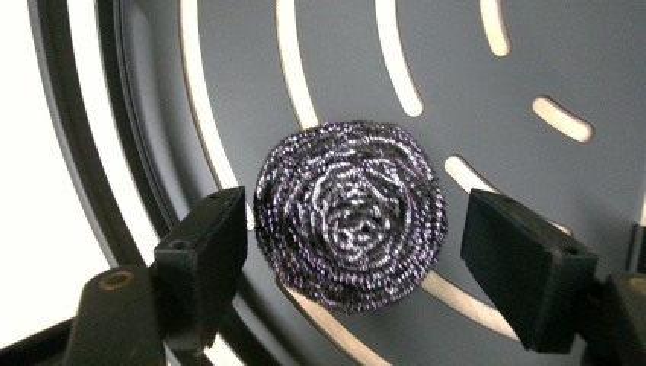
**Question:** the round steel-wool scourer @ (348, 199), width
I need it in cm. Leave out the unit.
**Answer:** 5.1

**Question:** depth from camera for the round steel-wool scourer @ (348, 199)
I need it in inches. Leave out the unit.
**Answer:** 3.4

